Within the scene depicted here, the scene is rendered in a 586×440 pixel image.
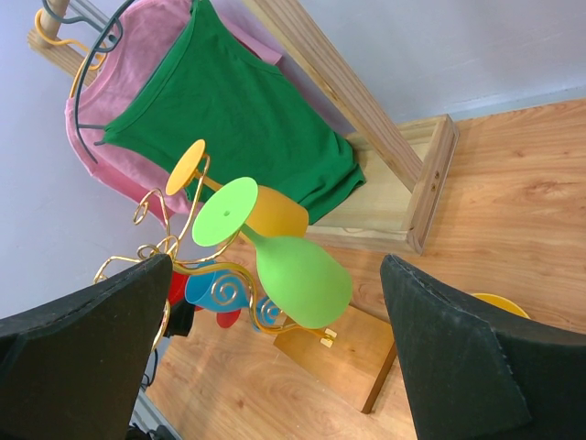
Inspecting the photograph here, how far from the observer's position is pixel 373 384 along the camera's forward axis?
469mm

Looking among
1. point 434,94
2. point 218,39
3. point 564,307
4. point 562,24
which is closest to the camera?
point 564,307

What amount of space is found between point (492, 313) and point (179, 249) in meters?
0.972

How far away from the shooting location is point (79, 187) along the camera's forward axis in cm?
82.6

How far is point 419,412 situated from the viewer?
10.9 centimetres

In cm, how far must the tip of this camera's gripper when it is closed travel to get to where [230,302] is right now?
50.5

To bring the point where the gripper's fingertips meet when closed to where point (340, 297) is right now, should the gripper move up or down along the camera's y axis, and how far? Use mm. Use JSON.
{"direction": "down", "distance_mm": 65}

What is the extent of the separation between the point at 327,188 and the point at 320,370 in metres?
0.351

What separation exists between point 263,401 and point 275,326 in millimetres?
192

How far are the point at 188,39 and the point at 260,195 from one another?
333mm

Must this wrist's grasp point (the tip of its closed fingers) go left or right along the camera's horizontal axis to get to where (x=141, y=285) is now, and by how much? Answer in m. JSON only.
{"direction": "left", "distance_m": 0.045}

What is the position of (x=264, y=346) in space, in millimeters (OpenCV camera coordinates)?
(-49, 243, 670)

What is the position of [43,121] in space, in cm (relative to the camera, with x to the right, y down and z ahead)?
(-54.4, -21.2, 77.7)

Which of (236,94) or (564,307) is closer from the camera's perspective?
(564,307)

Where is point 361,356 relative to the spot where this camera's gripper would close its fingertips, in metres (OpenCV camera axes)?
(0.107, 0.176, 0.354)

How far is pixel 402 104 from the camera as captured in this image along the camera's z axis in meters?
0.703

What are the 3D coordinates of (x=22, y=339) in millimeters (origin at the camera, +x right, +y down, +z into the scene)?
(-52, 24, 69)

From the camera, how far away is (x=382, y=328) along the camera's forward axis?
50.4cm

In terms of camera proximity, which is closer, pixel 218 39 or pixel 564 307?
pixel 564 307

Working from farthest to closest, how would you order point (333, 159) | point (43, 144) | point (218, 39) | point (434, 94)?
point (43, 144)
point (333, 159)
point (434, 94)
point (218, 39)

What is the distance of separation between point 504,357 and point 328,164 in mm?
685

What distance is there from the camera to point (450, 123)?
1.938ft

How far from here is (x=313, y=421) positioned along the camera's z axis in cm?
52.3

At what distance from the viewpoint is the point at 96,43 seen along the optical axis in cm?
55.5

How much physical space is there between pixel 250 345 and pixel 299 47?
0.543 metres

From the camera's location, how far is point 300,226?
46.6cm

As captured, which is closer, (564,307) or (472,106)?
(564,307)
